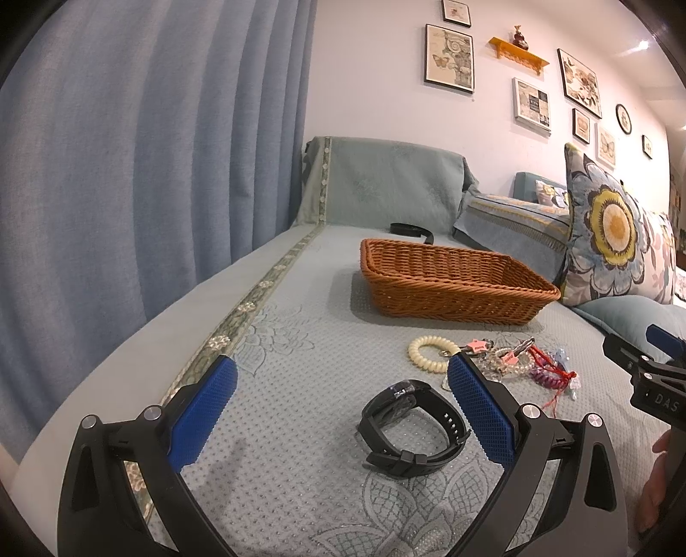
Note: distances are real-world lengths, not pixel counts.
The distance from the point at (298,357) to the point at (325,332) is 0.053 metres.
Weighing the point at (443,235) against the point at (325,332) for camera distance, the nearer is the point at (325,332).
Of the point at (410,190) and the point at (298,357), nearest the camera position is the point at (298,357).
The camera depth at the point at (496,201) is 0.894 metres.
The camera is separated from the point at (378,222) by 1.183 metres.
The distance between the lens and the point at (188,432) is 0.062 metres.
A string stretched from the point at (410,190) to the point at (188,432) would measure 1.258 metres.
